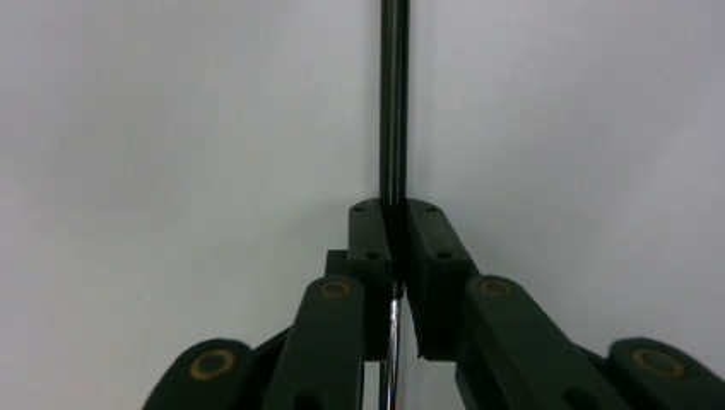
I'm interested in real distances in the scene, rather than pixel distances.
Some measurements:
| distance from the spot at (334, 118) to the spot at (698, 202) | 11.0 centimetres. |
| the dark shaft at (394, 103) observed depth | 9.8 centimetres. |
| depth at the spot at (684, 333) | 11.5 centimetres. |
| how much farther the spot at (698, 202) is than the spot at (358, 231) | 2.7 centimetres. |
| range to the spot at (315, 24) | 9.9 centimetres. |
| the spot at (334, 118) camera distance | 10.4 centimetres. |
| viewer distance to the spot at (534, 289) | 11.2 centimetres. |
